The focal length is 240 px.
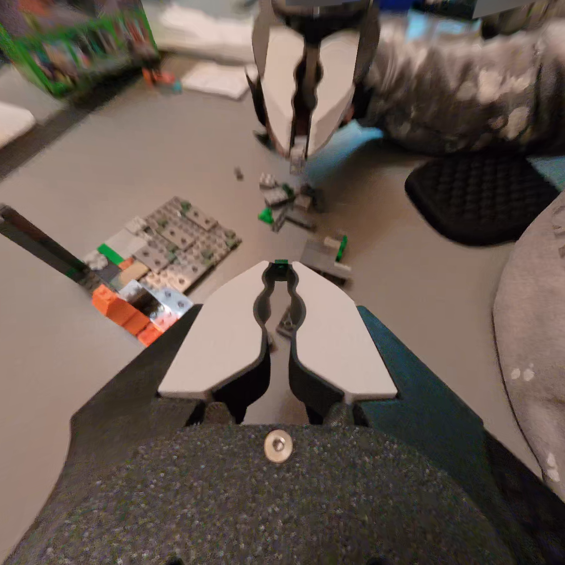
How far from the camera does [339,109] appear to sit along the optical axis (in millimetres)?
163

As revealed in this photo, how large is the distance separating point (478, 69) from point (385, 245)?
201mm

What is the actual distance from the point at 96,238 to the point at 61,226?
1.63 inches

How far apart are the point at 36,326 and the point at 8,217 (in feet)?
0.294

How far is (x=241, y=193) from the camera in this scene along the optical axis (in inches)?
10.97

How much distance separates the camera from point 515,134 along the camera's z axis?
264 mm

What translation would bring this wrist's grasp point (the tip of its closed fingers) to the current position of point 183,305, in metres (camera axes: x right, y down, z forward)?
(-0.084, 0.029, 0.061)

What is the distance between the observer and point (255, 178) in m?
0.292

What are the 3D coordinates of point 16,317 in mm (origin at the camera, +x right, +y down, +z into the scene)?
(-221, 29, 197)

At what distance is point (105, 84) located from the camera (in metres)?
0.369

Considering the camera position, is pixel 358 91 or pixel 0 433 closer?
pixel 0 433

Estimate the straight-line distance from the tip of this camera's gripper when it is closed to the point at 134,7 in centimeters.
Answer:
51.6

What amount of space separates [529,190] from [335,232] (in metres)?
0.240

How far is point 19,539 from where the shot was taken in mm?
139

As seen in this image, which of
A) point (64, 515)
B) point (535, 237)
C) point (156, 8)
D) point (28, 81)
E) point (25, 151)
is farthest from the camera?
point (156, 8)

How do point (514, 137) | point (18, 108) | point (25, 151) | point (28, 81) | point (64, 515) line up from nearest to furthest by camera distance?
point (64, 515)
point (514, 137)
point (25, 151)
point (18, 108)
point (28, 81)

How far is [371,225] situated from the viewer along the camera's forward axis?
0.267 metres

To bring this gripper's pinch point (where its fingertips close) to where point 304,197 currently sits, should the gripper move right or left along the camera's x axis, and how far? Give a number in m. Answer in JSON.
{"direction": "right", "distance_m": 0.026}

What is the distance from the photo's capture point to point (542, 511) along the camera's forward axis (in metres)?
0.144

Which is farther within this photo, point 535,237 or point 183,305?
point 535,237

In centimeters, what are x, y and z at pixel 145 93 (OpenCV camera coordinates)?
(-21.1, -29.1, 36.5)

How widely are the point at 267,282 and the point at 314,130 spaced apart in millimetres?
115

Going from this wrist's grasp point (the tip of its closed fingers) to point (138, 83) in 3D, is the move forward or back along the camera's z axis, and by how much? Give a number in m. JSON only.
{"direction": "forward", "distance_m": 0.234}

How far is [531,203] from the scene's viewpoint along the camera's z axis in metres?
0.270

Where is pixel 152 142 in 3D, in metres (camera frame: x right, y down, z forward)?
(-0.171, -0.184, 0.311)

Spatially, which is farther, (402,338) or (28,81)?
(28,81)

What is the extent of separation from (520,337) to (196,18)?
0.762 m
